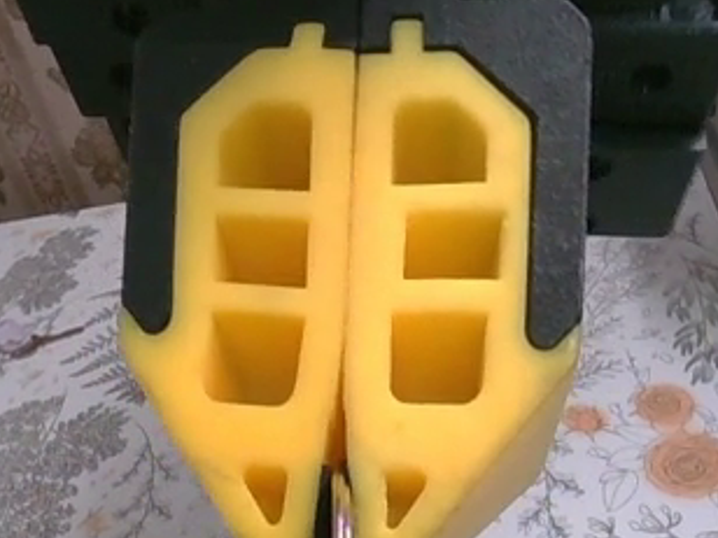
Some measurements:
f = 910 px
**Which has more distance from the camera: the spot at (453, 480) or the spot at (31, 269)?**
the spot at (31, 269)

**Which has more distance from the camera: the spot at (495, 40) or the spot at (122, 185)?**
the spot at (122, 185)

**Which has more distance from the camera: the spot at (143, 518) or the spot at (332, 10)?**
the spot at (143, 518)

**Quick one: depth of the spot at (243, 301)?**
100mm

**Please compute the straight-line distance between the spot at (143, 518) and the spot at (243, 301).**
387mm

